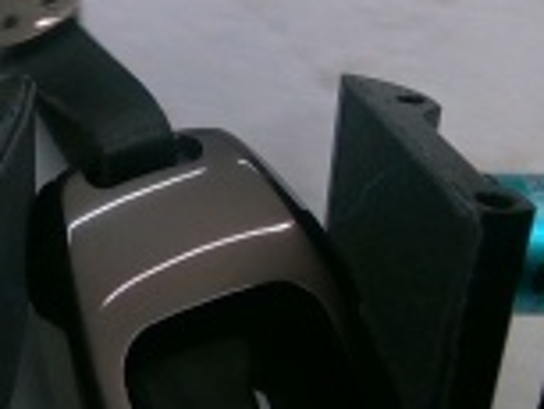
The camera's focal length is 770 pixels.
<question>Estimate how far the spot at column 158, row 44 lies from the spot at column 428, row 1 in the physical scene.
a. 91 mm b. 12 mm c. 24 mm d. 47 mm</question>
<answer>d</answer>
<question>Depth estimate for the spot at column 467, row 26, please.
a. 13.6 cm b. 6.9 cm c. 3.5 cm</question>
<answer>a</answer>
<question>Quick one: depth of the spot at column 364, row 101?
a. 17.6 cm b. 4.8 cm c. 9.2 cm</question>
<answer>c</answer>
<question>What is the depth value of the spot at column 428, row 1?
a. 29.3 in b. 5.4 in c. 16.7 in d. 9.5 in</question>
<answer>b</answer>
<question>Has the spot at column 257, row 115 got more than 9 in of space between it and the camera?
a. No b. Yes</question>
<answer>a</answer>
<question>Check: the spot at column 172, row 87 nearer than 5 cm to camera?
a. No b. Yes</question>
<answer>a</answer>
